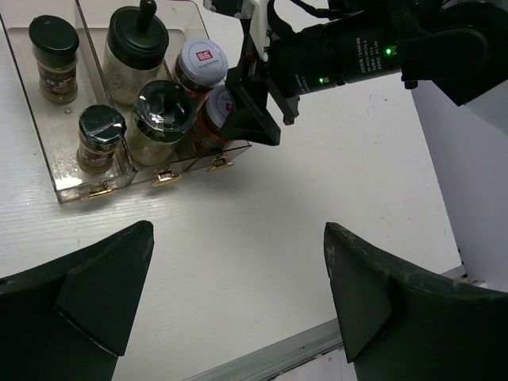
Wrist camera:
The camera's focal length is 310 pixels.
Centering the tool tip on the black-capped jar at pixel (55, 40) calls for a sideways translation of 17.8 centimetres left.
